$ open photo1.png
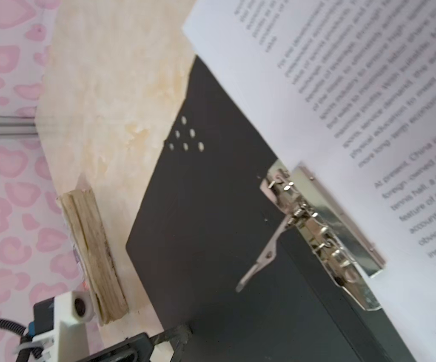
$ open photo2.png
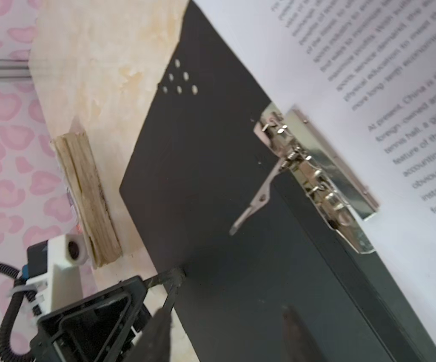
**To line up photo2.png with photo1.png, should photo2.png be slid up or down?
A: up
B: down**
B

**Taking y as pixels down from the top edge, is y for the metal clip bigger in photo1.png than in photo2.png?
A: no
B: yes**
B

